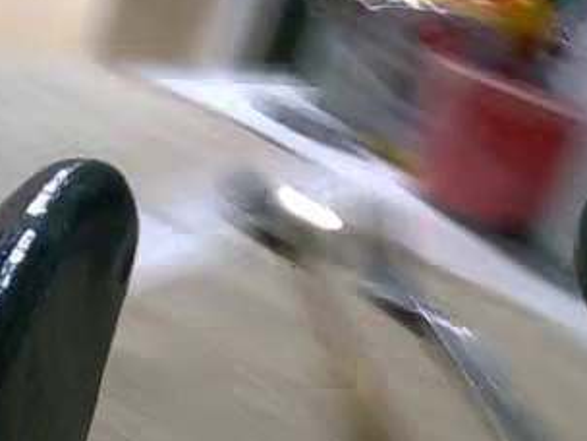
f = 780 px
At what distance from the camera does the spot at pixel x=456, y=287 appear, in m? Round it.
0.31 metres

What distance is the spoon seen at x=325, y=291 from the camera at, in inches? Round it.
10 inches

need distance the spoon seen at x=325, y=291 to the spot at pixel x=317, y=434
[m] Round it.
0.09 metres

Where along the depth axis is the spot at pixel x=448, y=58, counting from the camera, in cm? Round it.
42 centimetres

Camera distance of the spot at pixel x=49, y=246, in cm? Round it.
7 centimetres

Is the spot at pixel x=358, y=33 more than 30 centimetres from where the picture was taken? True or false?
true

